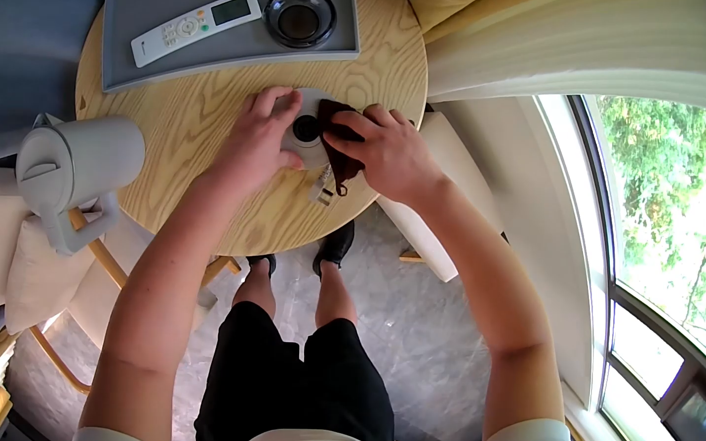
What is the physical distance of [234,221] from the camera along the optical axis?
447 mm

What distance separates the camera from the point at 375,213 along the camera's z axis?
1.267 meters

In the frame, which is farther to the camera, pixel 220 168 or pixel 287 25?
pixel 287 25

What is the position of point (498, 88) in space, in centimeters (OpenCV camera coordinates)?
(28.8, -25.2, 49.8)

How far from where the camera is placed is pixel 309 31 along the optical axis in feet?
1.185

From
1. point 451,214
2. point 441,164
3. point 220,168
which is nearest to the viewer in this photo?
point 220,168

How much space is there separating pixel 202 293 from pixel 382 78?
0.760 m

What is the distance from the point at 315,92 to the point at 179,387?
1875 mm

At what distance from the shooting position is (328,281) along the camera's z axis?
3.564 ft

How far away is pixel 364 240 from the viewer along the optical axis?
4.232 ft

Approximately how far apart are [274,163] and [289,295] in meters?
1.057

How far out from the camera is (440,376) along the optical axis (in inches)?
67.11

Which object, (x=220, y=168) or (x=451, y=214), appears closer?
(x=220, y=168)

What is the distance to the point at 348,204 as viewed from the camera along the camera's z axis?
1.575ft

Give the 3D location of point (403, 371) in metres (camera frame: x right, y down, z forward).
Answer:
(0.316, 0.873, 1.603)

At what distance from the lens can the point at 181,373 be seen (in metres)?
1.389

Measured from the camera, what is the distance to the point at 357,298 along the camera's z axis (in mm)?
1367

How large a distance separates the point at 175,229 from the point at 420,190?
0.909 feet

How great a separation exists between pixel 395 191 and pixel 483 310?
180 millimetres

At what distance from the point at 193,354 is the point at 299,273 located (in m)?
0.763

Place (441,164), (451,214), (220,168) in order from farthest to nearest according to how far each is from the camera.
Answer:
(441,164) > (451,214) > (220,168)

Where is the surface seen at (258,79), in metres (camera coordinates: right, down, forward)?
(-0.131, -0.205, 0.390)
